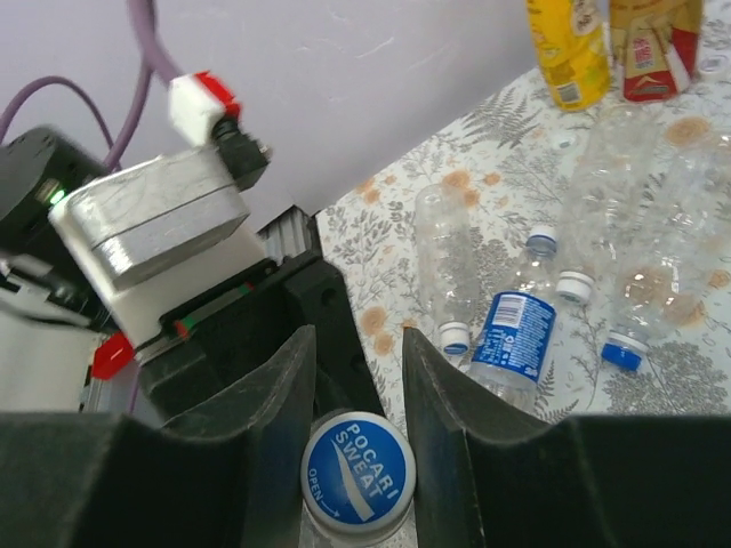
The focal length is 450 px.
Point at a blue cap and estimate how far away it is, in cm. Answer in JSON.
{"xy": [618, 354], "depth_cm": 37.4}
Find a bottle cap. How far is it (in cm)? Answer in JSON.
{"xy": [359, 467], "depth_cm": 10.5}
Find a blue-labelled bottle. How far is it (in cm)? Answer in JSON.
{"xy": [508, 356], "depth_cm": 40.3}
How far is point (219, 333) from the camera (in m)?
0.160
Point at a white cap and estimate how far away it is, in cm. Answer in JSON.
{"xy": [575, 285], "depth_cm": 40.8}
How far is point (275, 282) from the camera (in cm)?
16.9
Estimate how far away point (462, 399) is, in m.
0.087
